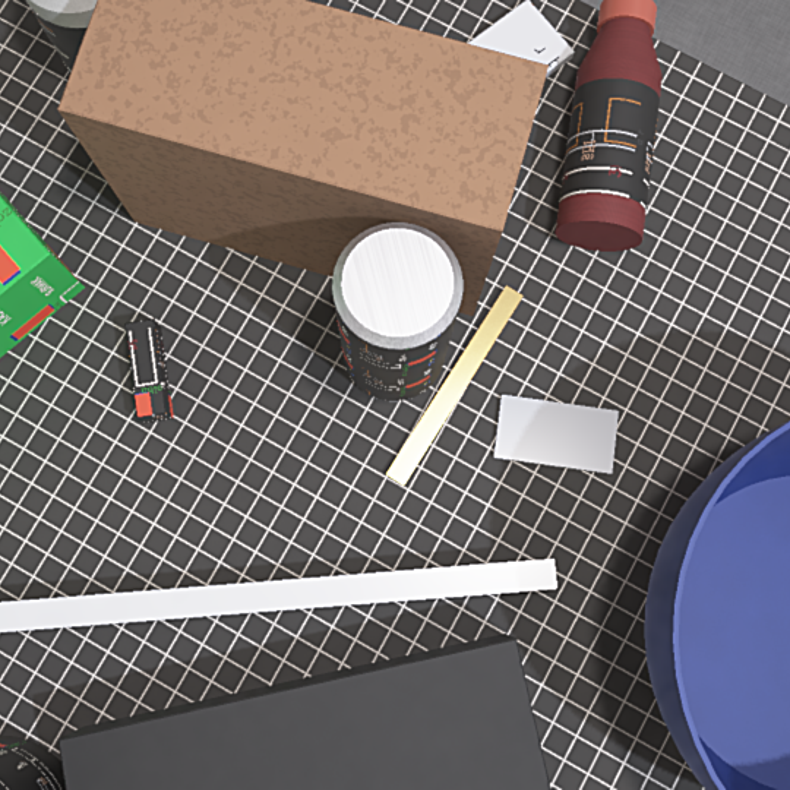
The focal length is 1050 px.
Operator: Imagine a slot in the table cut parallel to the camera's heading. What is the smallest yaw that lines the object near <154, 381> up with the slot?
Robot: 14 degrees
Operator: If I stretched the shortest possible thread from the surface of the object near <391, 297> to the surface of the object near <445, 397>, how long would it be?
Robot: 0.5 centimeters
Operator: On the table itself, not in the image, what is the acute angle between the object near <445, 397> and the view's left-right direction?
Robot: 58 degrees
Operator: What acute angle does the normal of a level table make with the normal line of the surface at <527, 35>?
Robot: 0 degrees
